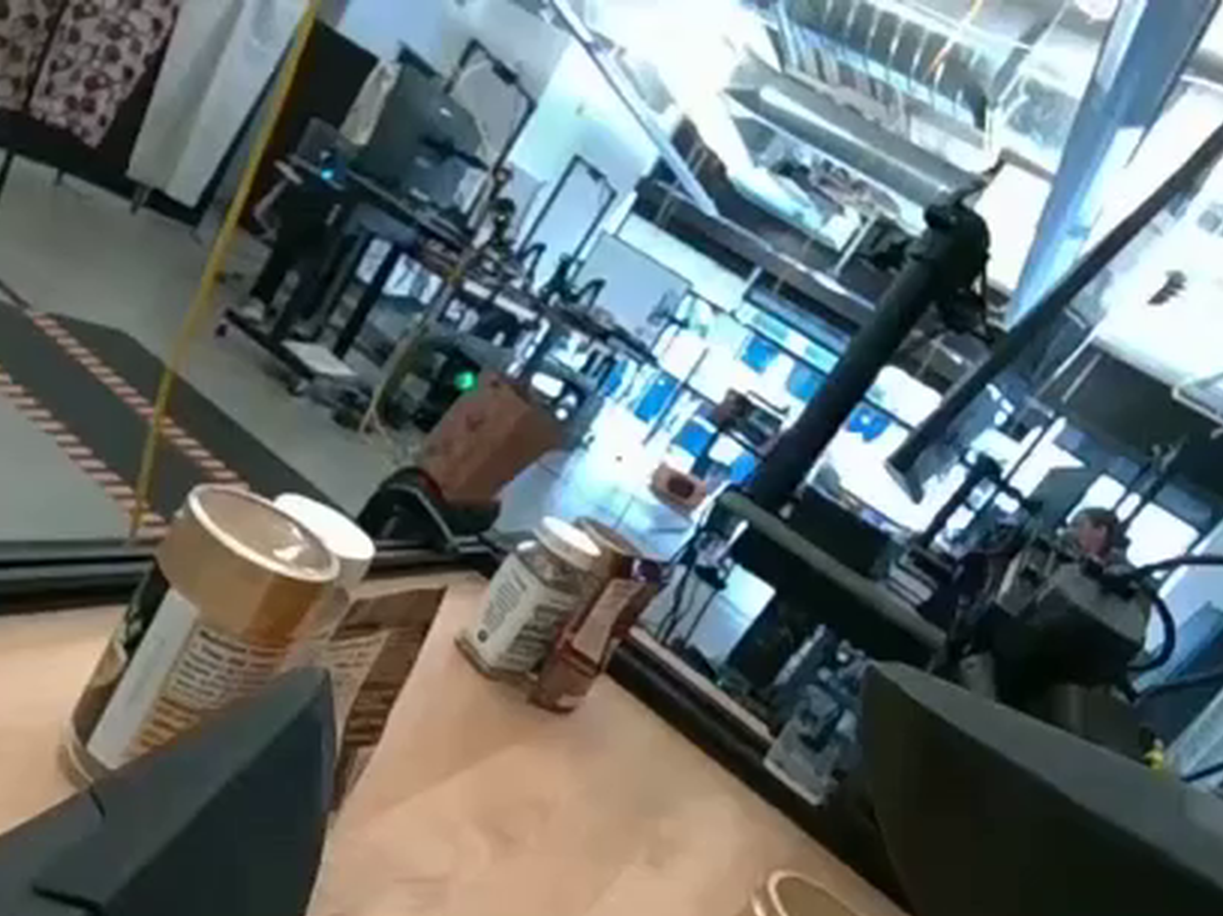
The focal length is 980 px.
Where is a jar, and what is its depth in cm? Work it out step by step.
Position in the image: (545, 575)
Opposite edges: (484, 667), (578, 528)
Span in pixels = sqrt((578 - 484)**2 + (667 - 528)**2) = 168 px
Physical span ~ 10.9 cm
Distance from the camera = focal length * physical span / span in pixels = 980 * 10.9 / 168 = 63.6 cm
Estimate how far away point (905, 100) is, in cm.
421.2
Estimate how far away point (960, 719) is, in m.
0.087
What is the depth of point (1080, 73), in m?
3.526
